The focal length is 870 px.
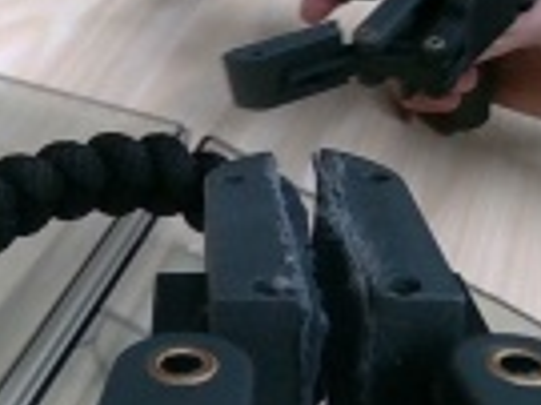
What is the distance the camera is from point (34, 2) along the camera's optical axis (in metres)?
0.342

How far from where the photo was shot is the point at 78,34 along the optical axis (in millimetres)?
339

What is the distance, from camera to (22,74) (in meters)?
0.310

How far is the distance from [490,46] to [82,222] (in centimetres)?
17.4

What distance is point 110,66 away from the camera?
335 millimetres

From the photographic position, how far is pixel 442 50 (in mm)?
301

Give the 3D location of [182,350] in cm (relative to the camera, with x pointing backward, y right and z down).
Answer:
(-7.3, -0.7, 1.2)

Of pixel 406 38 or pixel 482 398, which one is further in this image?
pixel 406 38

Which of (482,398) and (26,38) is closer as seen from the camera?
(482,398)

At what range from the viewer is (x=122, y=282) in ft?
0.872

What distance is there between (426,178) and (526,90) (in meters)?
0.065

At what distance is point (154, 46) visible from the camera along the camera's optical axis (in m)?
0.355

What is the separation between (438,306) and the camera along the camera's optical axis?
0.079 metres

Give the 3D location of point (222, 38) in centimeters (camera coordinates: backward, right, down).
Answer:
(-38.0, -2.1, -7.2)

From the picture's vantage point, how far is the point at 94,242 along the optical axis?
10.69 inches

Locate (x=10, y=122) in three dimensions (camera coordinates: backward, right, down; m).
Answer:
(-0.291, -0.089, -0.027)

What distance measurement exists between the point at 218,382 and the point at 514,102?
35.4 cm

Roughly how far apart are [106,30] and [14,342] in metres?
0.156

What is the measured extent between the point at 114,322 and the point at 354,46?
130 millimetres
